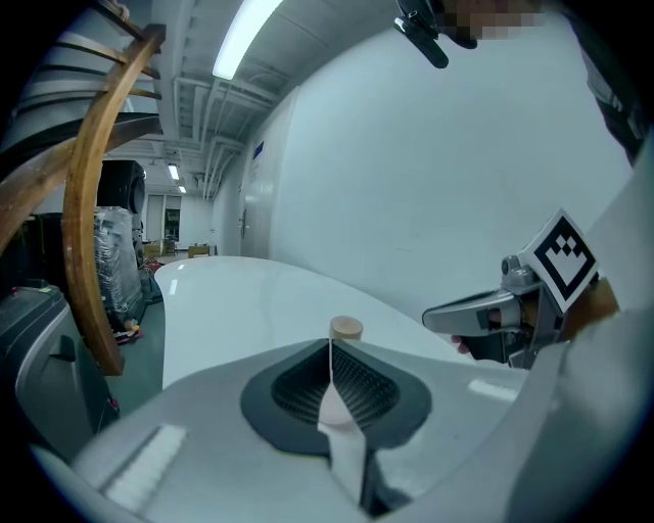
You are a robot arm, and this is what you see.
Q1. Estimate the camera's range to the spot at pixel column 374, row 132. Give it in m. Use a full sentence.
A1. Measured from the camera, the spot at pixel column 374, row 132 is 0.440 metres away.

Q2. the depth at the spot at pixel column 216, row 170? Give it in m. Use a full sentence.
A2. Measured from the camera, the spot at pixel column 216, row 170 is 2.287 metres away.

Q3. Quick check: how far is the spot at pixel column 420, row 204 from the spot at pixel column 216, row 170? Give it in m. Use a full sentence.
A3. The real-world distance between the spot at pixel column 420, row 204 and the spot at pixel column 216, row 170 is approximately 3.479 metres.

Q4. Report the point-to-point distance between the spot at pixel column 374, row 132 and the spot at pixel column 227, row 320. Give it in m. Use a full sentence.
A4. The 3D distance between the spot at pixel column 374, row 132 and the spot at pixel column 227, row 320 comes to 0.694 metres.

